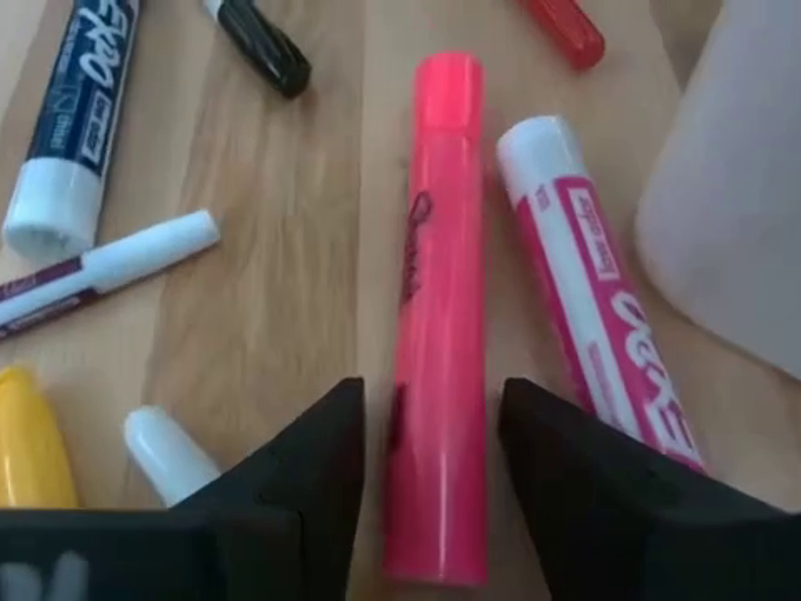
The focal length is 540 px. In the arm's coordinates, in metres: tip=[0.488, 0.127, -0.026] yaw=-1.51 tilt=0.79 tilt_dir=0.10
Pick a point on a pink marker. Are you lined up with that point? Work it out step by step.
Pink marker: at (599, 316)
Where the gripper would land if lowered vertically: (438, 394)
Error right in the picture ≈ 0.029 m
Error up in the picture ≈ 0.011 m
Picture right, in the arm's axes = (cos(yaw), sin(yaw)) = (cos(-1.51), sin(-1.51)) = (0.061, -0.998)
Picture up, in the arm's axes = (-sin(yaw), cos(yaw)) = (0.998, 0.061)
Move = error right × picture right + error up × picture up = 0.029 × (0.061, -0.998) + 0.011 × (0.998, 0.061) = (0.013, -0.028) m
Goal = tip + move = (0.488, 0.127) + (0.013, -0.028) = (0.501, 0.099) m
Length of the move = √(0.013² + (-0.028)²) = 0.031 m
Lined up (within 0.02 m)? 0.031 ≥ 0.02, so no
